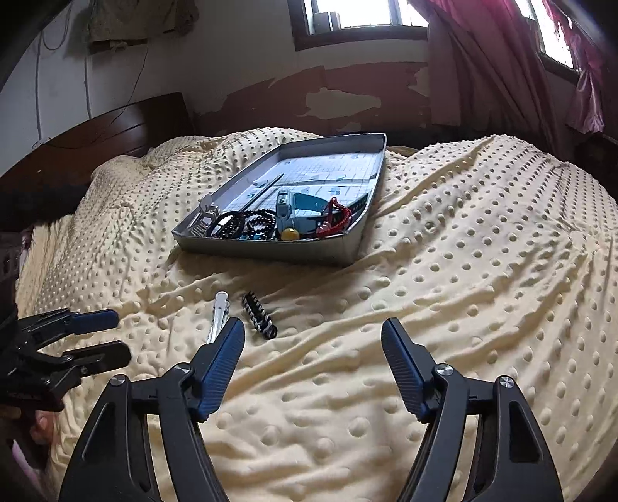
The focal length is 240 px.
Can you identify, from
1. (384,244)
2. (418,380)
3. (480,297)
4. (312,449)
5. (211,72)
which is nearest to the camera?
(418,380)

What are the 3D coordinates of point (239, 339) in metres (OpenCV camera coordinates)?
(-0.035, 0.039, 0.109)

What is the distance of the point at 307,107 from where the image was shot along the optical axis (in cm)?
103.4

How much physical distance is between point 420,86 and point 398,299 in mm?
1059

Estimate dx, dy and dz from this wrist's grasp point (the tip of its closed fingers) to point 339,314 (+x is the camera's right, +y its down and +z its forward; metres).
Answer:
(0.021, 0.005, 0.051)

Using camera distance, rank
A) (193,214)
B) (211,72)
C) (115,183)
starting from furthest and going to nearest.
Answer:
(211,72) → (115,183) → (193,214)

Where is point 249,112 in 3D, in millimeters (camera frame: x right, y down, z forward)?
(-358, -871, 1165)

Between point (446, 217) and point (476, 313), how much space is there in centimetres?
13.8

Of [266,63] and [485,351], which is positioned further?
[266,63]

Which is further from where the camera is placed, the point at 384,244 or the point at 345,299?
the point at 384,244

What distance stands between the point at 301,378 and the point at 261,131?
603mm

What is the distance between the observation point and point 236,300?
208 millimetres

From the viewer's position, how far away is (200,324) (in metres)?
0.188

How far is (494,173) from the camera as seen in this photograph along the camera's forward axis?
0.832 ft

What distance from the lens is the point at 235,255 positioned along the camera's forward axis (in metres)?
0.250

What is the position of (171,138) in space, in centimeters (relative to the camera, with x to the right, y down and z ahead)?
(-88.7, -78.2, 117.7)

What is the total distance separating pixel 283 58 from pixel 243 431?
1.387 metres

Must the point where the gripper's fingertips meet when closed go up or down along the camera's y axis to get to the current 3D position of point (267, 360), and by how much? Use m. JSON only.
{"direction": "down", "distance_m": 0.030}

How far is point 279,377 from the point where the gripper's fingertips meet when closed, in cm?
4.5

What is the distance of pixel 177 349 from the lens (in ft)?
0.530

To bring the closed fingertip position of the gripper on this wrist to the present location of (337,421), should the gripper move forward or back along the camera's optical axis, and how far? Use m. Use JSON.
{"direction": "back", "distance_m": 0.024}

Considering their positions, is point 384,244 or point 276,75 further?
point 276,75

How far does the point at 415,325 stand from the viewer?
141mm

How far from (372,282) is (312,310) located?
0.056 meters

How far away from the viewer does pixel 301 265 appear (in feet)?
0.727

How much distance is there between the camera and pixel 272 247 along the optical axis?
0.217 metres

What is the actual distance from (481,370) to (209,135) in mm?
1759
